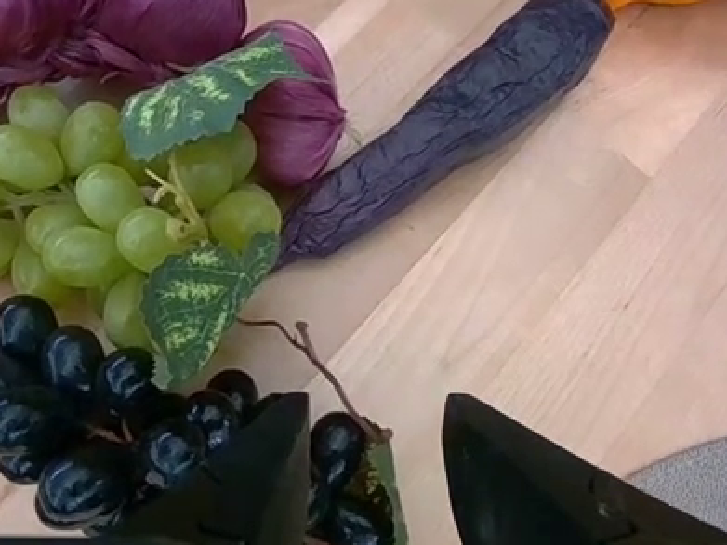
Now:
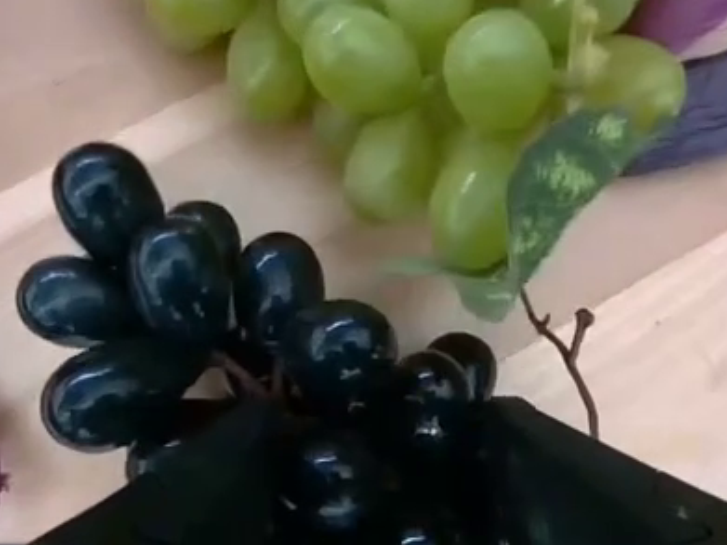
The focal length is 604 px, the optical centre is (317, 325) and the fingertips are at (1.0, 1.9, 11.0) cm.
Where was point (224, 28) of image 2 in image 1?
[6, 260]
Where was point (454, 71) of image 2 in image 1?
[123, 249]
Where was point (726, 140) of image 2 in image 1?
[369, 214]
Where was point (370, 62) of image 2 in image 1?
[85, 257]
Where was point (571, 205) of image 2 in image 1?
[211, 304]
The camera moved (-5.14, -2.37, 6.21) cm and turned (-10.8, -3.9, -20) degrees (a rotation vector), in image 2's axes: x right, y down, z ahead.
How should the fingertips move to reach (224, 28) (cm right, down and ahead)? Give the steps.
Same point in image 1: (6, 260)
Lens distortion: small
With the camera's turn undone = (6, 260) rotated by (10.8, 3.9, 20) degrees = (102, 47)
Disparity in x = 102 - 224 = -122 px
Pixels from centre = 102 - 317 = -215 px
Depth = (focal length · move right - pixels from centre · move ahead) / disparity = (604 · (-5.14) - (-215) · 6.21) / (-122) = (-3104.56 - (-1335.15)) / (-122) = -1769.41 / (-122) = 14.5 cm
Right of the camera = (x - centre x) · depth / focal length = (224 - 317) · 14.5 / 604 = -2.2 cm
Down from the camera = (y - centre y) · depth / focal length = (28 - 325) · 14.5 / 604 = -7.1 cm
Offset = (right, down, depth) - fingertips = (-2.2, -7.1, 14.5) - (1.0, 1.9, 11.0) = (-3.2, -9.0, 3.5) cm
Between the fingers? no
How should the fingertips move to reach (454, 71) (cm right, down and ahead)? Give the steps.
Same point in image 1: (123, 249)
Lens distortion: small
With the camera's turn undone = (123, 249) rotated by (10.8, 3.9, 20) degrees = (217, 76)
Disparity in x = 217 - 454 = -237 px
Pixels from centre = 217 - 317 = -100 px
Depth = (focal length · move right - pixels from centre · move ahead) / disparity = (604 · (-5.14) - (-100) · 6.21) / (-237) = (-3104.56 - (-621)) / (-237) = -2483.56 / (-237) = 10.5 cm
Right of the camera = (x - centre x) · depth / focal length = (454 - 317) · 10.5 / 604 = 2.4 cm
Down from the camera = (y - centre y) · depth / focal length = (71 - 325) · 10.5 / 604 = -4.4 cm
Offset = (right, down, depth) - fingertips = (2.4, -4.4, 10.5) - (1.0, 1.9, 11.0) = (1.4, -6.3, -0.5) cm
Between the fingers? no
